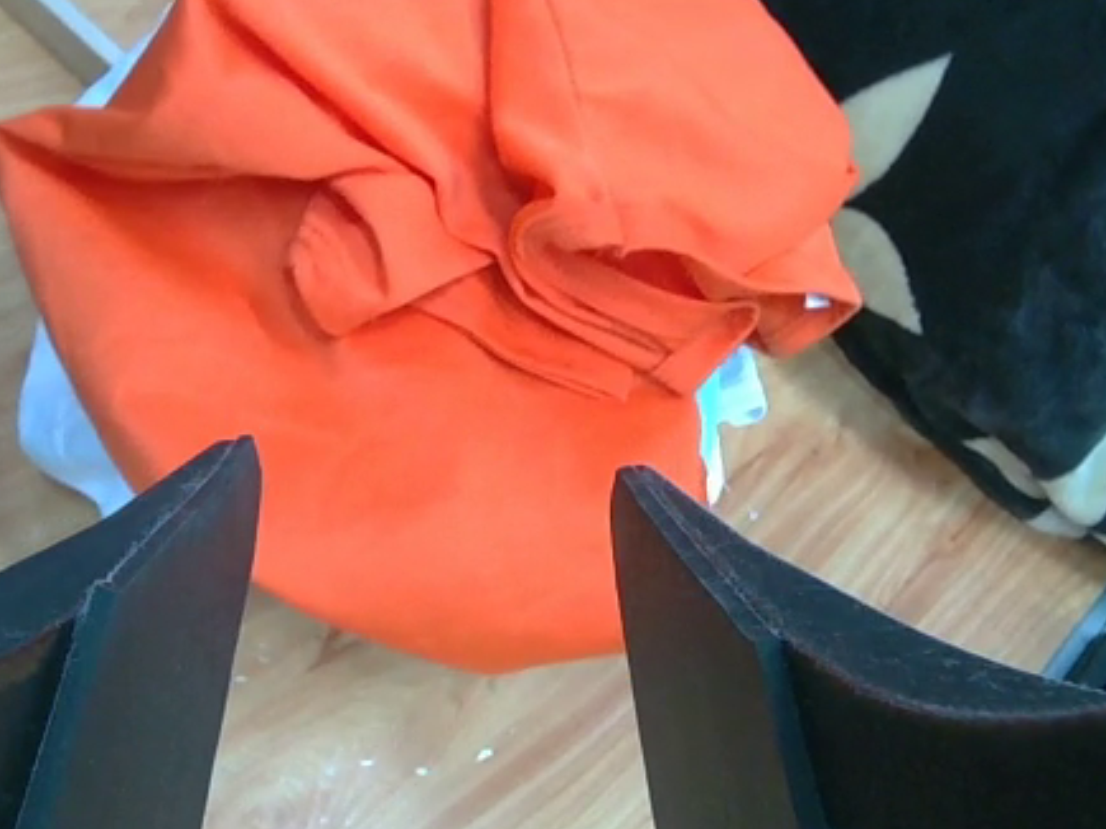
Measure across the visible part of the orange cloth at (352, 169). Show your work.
True span ≈ 21.1 cm
Edge pixels: (165, 23), (698, 440)
Apparent span = √((698 − 165)² + (440 − 23)²) = 677 px
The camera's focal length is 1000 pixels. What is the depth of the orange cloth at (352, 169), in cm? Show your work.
Depth = focal length × true span / apparent span = 1000 × 21.1 / 677 = 31.2 cm
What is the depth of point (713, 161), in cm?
30.7
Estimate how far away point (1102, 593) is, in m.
0.544
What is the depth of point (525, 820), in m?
0.367
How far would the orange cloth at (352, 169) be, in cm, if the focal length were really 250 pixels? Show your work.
Depth = focal length × true span / apparent span = 250 × 21.1 / 677 = 7.8 cm
